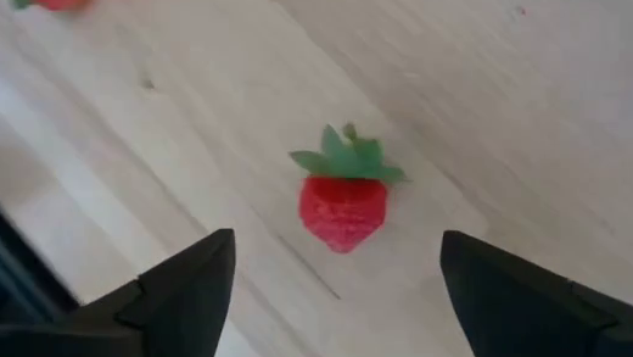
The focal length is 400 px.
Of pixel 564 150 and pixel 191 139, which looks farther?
pixel 191 139

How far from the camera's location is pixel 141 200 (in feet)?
0.619

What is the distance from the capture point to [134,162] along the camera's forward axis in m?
0.186

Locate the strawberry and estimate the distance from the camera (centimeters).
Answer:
(342, 197), 14.1 centimeters

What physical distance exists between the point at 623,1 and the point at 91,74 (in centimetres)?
21.2

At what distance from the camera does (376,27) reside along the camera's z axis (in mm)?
147

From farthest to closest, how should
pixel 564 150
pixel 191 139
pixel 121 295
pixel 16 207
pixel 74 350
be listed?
pixel 16 207 > pixel 191 139 > pixel 564 150 > pixel 121 295 > pixel 74 350

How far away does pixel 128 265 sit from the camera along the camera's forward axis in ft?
0.649

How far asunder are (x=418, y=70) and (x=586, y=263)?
0.091 meters

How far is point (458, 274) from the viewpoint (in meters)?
0.098

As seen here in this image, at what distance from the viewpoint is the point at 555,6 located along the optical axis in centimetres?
13.1

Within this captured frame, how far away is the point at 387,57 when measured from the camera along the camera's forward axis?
0.486ft

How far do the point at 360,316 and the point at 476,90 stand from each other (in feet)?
0.331

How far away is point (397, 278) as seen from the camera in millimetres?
161

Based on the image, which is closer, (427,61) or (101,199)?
(427,61)

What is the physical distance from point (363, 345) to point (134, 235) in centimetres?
12.1

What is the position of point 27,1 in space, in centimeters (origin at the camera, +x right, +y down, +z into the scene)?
(-12.7, -7.7, 16.9)

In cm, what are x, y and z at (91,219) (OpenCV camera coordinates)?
(-11.6, 2.1, 19.9)
